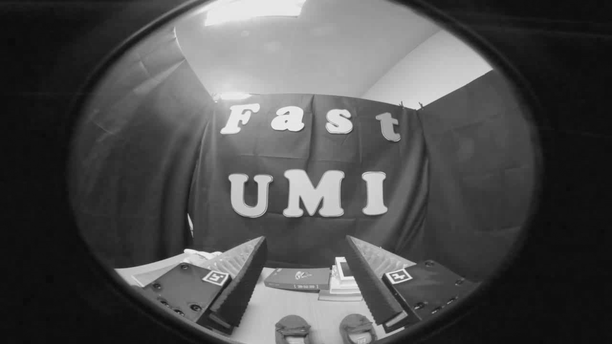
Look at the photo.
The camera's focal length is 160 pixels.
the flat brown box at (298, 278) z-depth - 52.1 cm
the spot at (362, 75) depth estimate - 221.6 cm
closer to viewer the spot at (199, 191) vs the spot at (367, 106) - the spot at (199, 191)
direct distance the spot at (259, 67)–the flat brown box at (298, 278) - 293.9 cm
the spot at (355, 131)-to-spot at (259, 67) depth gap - 74.7 cm
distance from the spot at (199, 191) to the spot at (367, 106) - 153.7 cm
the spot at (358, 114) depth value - 109.7 cm
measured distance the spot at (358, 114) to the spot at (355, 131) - 20.2 cm
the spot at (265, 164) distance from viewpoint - 102.1 cm
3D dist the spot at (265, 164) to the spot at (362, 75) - 276.5 cm
